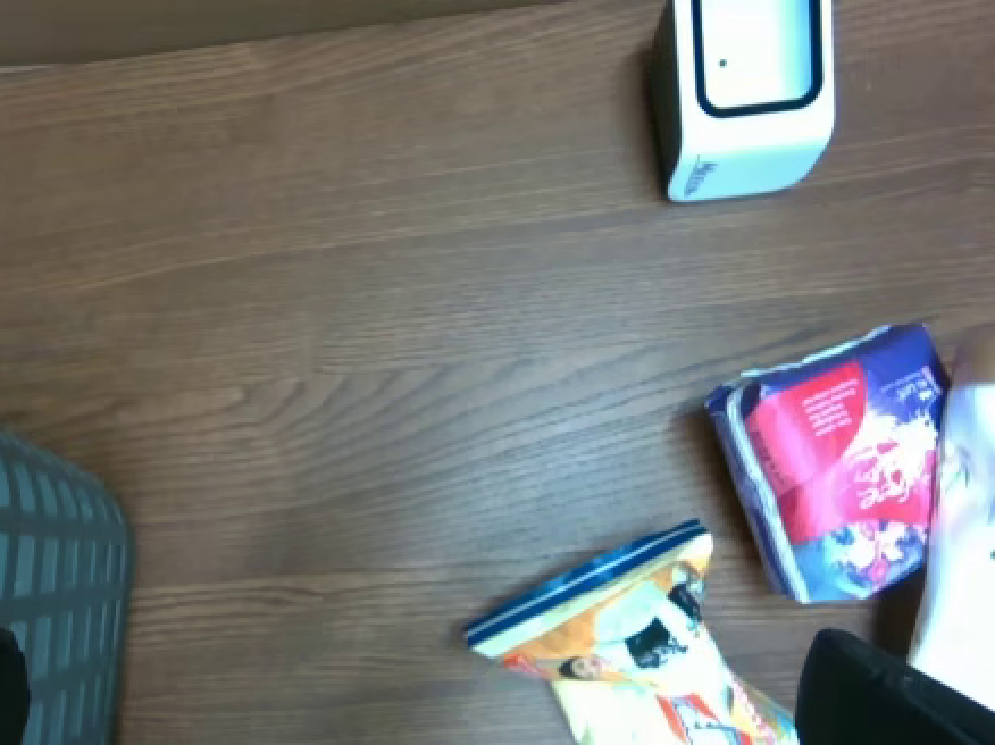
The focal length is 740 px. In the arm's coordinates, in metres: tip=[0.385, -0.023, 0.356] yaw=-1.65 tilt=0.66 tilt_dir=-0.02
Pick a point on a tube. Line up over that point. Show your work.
Tube: pixel (982, 648)
Where the gripper would land: (422, 587)
Offset right in the image ≈ 0.274 m
Offset up in the image ≈ -0.025 m
Image right, in the arm's axes = (cos(yaw), sin(yaw)) = (cos(-1.65), sin(-1.65)) = (-0.079, -0.997)
Image up, in the arm's axes = (-sin(yaw), cos(yaw)) = (0.997, -0.079)
Move = offset right * image right + offset up * image up = 0.274 * (-0.079, -0.997) + (-0.025) * (0.997, -0.079) = (-0.047, -0.271) m
New position = tip + move = (0.385, -0.023) + (-0.047, -0.271) = (0.338, -0.294) m
Distance to move = sqrt((-0.047)^2 + (-0.271)^2) = 0.275 m
Already lined up (within 0.02 m)? 0.275 >= 0.02, so no
